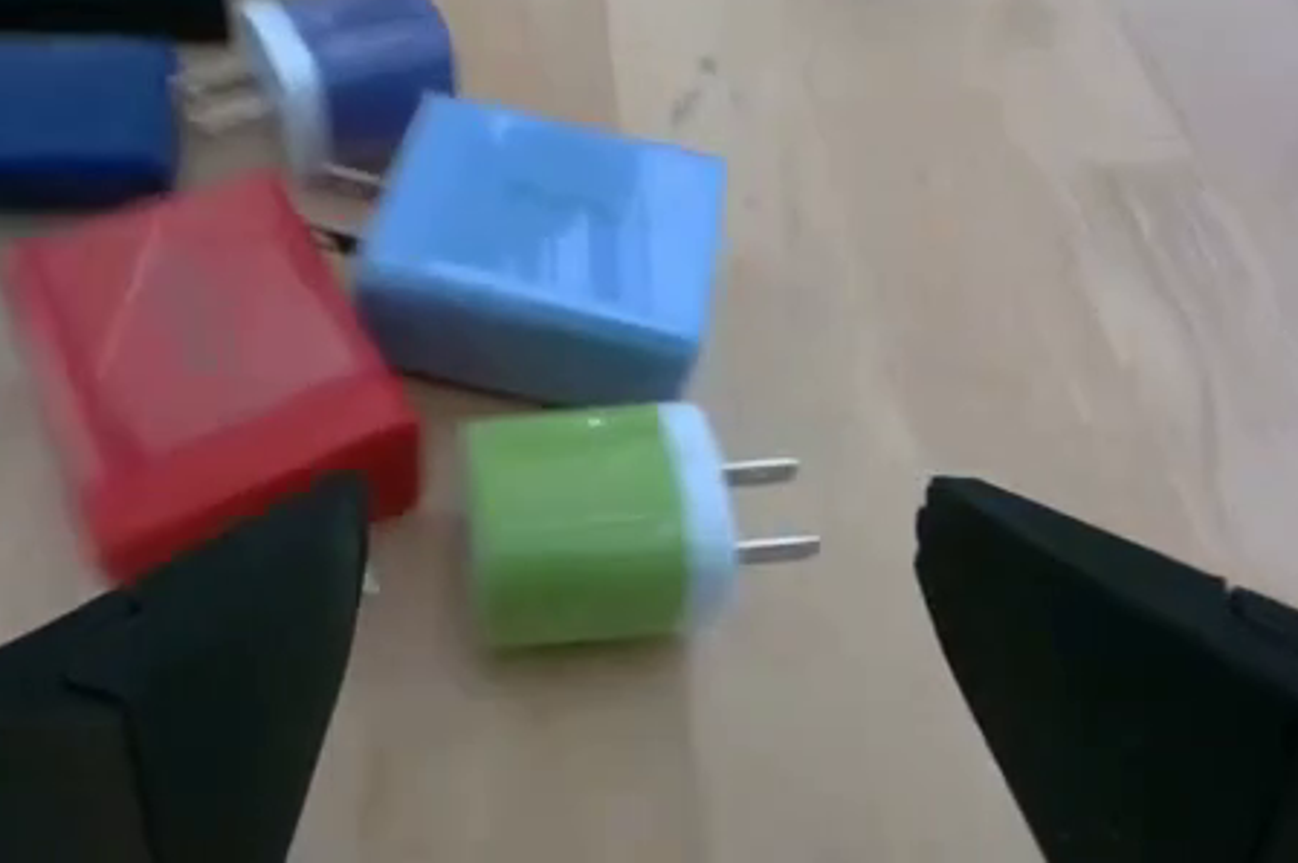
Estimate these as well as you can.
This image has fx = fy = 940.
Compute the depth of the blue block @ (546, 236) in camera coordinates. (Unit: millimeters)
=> about 149 millimeters
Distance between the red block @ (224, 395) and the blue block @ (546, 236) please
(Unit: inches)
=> about 2.1 inches
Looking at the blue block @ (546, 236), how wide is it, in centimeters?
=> about 5.3 centimeters
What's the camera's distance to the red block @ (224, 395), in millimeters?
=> about 127 millimeters
